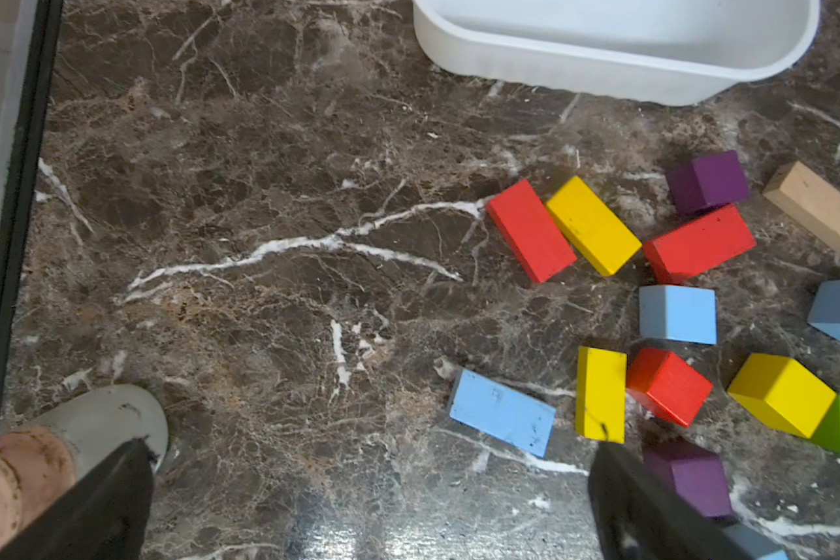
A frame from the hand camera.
- For the blue cube at (678, 309) and the light blue block at (508, 415), which is farther from the gripper's fingertips?
= blue cube
- Lateral alignment with the brick at (595, 230): which direction should the gripper move?
= right
- In the image, is the brick at (595, 230) down or up with respect to the light blue block at (508, 415)?
= up
- Advancing 10 inches: do the gripper fingertips pass the brick at (595, 230)? Answer yes or no.
= yes
